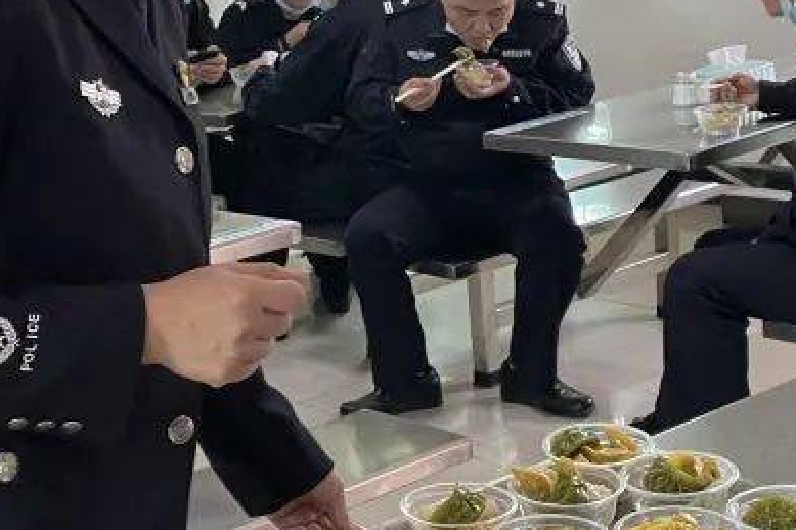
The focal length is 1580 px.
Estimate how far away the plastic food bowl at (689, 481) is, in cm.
162.4
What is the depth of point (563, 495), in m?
1.606
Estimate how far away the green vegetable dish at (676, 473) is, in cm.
165.9
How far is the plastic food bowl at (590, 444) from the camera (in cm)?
177.9
